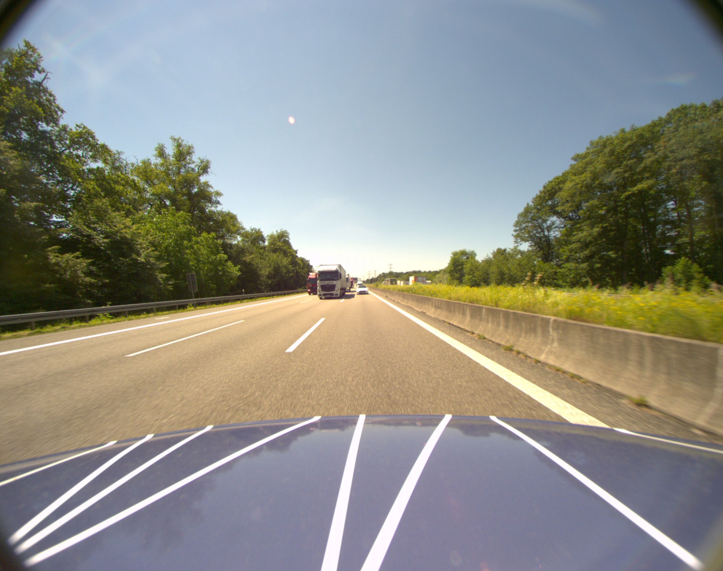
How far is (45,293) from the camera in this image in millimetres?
14738

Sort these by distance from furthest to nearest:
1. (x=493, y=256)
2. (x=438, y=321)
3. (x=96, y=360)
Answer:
(x=493, y=256) → (x=438, y=321) → (x=96, y=360)

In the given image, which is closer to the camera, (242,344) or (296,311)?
(242,344)

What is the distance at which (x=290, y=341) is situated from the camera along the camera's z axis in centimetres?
771

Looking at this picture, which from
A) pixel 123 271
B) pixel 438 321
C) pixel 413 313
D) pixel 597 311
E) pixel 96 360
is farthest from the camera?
pixel 123 271

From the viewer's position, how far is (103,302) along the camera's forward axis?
61.3 feet

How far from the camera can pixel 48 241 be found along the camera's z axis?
16252 mm

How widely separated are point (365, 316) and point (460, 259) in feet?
226

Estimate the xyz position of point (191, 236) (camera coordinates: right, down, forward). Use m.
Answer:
(-19.67, -5.93, 29.07)

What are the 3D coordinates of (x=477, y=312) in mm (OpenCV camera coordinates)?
(3246, 696, 7223)

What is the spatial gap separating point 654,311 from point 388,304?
50.4 feet

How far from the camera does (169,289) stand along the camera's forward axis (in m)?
27.9

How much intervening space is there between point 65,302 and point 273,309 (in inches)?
501

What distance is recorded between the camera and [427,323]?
32.9 ft

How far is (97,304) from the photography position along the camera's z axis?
61.4ft

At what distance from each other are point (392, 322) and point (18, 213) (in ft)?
74.3

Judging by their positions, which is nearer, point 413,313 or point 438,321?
point 438,321

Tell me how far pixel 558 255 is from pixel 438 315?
89.4m

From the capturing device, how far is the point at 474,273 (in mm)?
61915

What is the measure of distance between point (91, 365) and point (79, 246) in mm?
21665

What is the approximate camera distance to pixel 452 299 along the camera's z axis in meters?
9.99

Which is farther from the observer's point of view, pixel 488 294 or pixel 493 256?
pixel 493 256

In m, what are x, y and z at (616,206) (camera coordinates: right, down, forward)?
(40.06, -12.89, 40.12)
